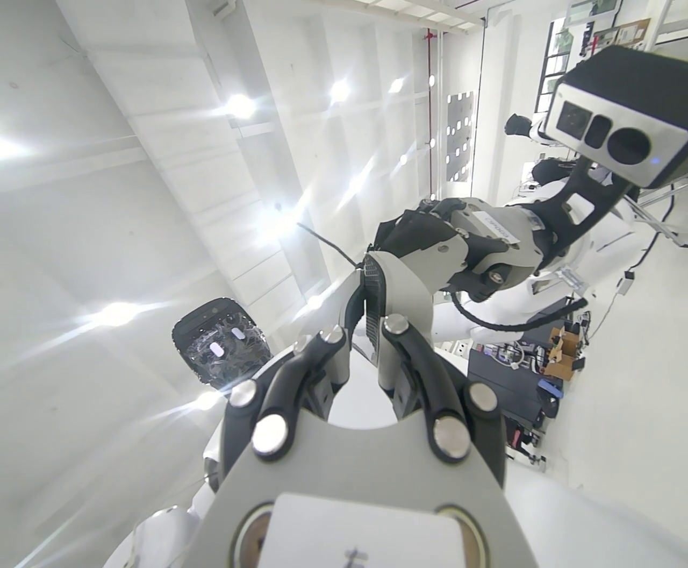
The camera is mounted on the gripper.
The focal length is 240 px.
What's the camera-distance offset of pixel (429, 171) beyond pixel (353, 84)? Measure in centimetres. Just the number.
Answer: 224
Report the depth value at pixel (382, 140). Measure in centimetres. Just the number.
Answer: 580
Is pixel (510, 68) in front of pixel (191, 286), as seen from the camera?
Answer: no
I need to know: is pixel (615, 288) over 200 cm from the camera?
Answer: yes
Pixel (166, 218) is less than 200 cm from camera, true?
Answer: no
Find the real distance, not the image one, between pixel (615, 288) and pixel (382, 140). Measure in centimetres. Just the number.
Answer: 511
